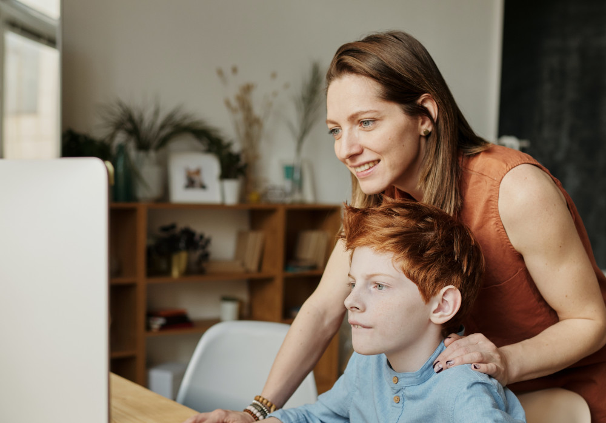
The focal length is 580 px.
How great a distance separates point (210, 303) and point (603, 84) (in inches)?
121

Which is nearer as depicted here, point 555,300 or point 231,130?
point 555,300

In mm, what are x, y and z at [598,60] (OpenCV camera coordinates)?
(2041, -1043, 3990)

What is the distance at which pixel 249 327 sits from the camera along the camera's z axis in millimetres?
1675

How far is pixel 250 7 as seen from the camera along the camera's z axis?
3865mm

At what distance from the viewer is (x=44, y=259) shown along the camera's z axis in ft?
2.04

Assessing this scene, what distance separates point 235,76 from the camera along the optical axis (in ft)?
12.5

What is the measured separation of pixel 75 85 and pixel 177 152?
0.70m

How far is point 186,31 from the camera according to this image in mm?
3654

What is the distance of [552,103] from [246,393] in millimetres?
3557

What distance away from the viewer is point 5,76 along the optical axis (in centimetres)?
254

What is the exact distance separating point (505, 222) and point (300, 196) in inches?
117

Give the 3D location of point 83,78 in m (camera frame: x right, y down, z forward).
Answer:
(-1.26, -0.77, 3.33)

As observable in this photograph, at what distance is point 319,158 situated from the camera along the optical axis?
4203mm

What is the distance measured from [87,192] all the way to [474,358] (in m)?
0.64

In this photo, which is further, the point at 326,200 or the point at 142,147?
the point at 326,200

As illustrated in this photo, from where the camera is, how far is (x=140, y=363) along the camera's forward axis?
329 cm

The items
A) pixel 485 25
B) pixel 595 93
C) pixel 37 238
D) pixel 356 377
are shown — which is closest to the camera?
pixel 37 238

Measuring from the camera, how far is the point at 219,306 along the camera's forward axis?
153 inches

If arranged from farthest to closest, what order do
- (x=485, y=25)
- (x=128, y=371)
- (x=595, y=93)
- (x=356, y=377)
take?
(x=485, y=25) > (x=595, y=93) > (x=128, y=371) > (x=356, y=377)

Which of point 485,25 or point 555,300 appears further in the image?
point 485,25

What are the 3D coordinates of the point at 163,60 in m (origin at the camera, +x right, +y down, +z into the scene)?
(-0.86, -0.94, 3.59)

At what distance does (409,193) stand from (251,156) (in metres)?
2.70
